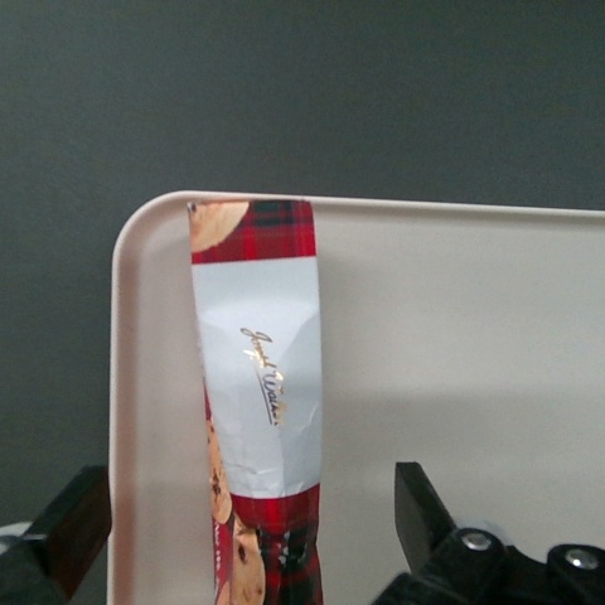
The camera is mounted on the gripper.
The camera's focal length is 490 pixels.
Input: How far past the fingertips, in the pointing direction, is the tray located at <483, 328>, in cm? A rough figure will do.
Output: 8 centimeters.
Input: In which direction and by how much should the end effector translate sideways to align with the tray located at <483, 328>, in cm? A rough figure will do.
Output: Right 11 centimeters.
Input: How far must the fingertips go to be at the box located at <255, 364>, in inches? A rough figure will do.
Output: 2 inches.
